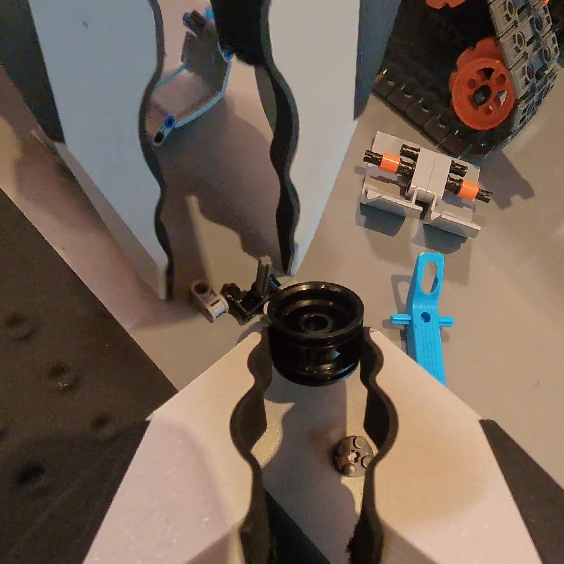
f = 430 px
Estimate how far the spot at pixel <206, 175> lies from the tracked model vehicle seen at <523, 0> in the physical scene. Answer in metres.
0.148
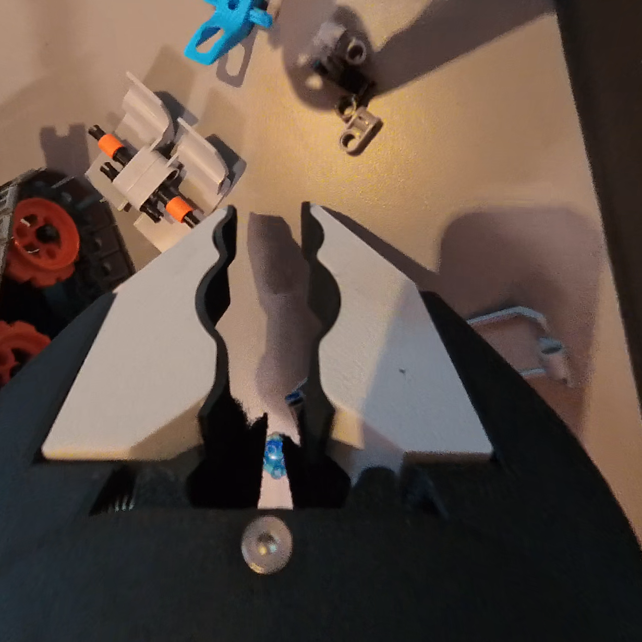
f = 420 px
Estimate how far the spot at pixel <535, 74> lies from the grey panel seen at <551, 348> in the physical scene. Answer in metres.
0.084
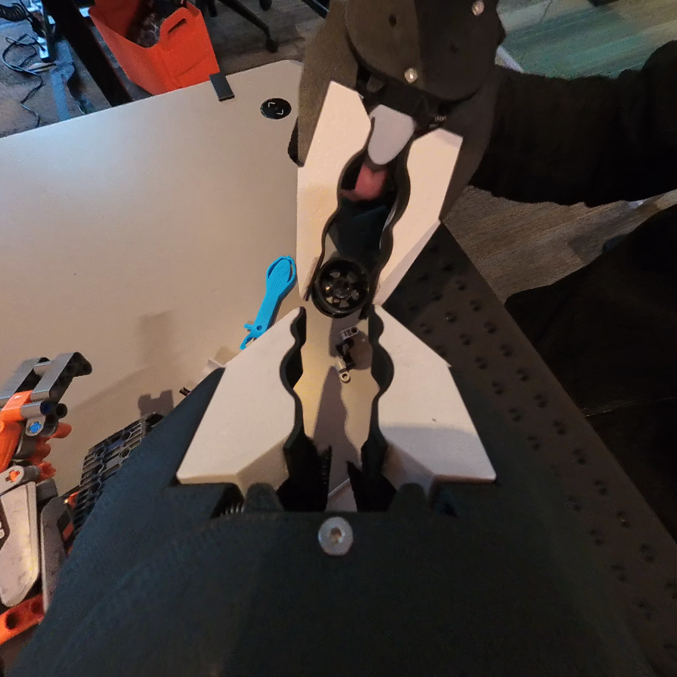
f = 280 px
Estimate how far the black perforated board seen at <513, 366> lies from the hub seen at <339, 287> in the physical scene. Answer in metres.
0.158
